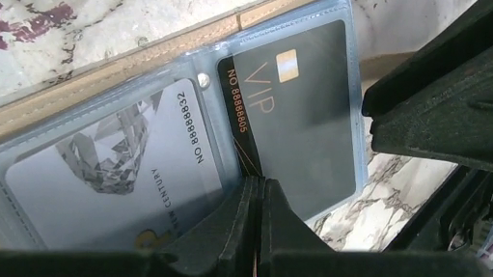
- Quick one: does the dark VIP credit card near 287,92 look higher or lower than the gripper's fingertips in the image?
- Higher.
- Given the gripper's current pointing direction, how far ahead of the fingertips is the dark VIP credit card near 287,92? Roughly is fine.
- 1 in.
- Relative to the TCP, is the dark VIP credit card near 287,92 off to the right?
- Yes.
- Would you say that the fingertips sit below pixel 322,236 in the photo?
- No.
